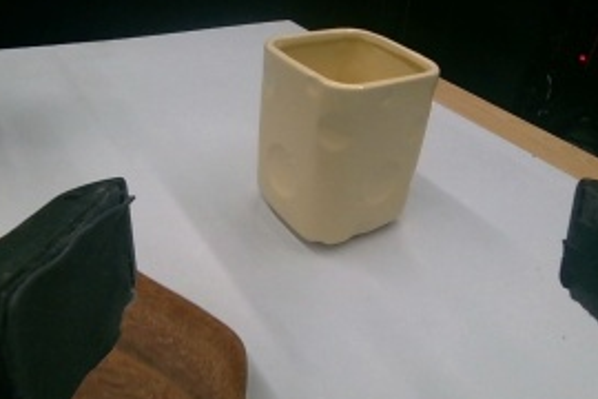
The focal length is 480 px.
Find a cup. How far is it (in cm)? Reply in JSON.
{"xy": [342, 134], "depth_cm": 24.8}
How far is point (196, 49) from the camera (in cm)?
55.5
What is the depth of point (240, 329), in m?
0.241
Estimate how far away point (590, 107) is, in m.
1.772
